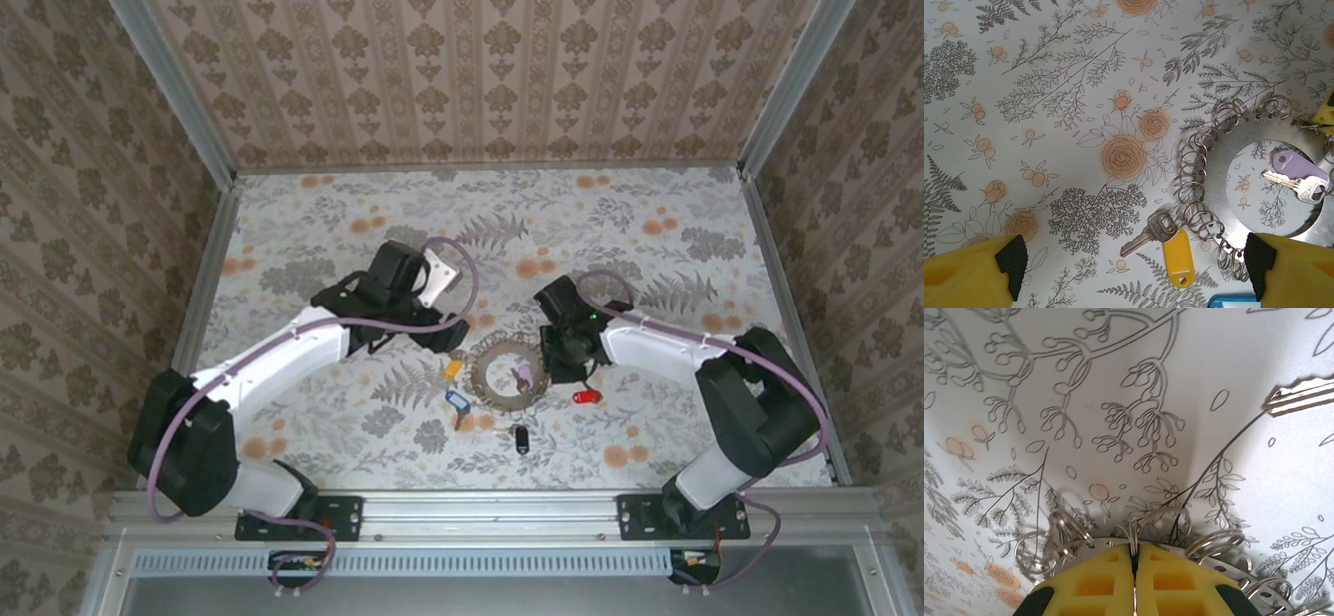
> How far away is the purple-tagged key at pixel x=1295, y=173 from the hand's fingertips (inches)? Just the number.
7.8
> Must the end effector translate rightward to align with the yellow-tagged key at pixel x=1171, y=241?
yes
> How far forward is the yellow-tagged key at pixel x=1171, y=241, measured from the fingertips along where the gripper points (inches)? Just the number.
3.4
